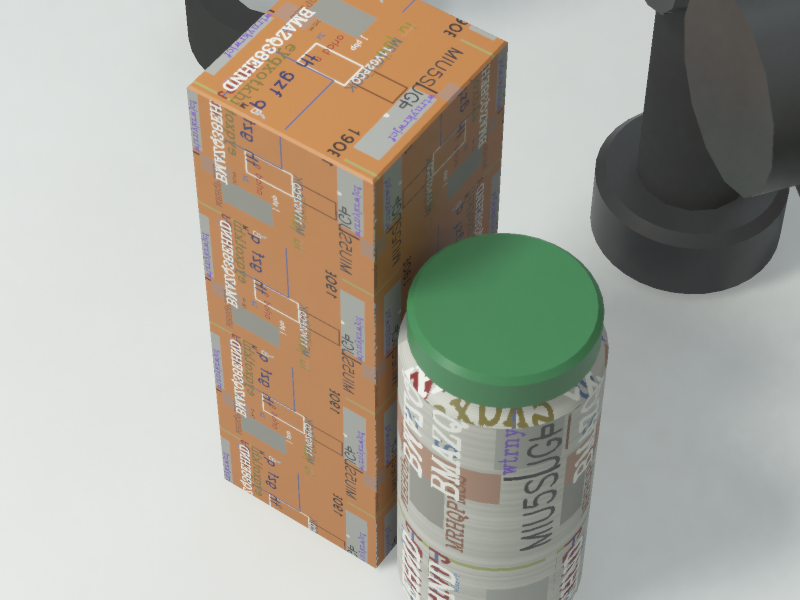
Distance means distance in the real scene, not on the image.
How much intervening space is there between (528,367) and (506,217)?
24.3cm

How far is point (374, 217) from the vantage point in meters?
0.665

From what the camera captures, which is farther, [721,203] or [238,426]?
[721,203]

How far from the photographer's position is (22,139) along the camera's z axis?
943 millimetres

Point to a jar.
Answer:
(498, 421)

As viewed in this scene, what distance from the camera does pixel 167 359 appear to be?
87.0 centimetres

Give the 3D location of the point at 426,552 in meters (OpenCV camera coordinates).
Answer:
(0.009, 0.084, 0.760)

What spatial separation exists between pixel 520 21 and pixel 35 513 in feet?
1.036

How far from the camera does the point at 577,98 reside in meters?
0.959

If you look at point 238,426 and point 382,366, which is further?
point 238,426

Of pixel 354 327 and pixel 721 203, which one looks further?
pixel 721 203

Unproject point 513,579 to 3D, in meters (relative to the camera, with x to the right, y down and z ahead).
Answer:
(0.038, 0.093, 0.756)

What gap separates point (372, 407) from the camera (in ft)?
2.416

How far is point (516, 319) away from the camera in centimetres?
69.1

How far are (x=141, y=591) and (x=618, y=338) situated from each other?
20.9 cm

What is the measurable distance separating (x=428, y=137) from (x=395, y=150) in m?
0.015

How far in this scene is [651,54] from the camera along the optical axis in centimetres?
83.5

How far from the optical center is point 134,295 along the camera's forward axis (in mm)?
890
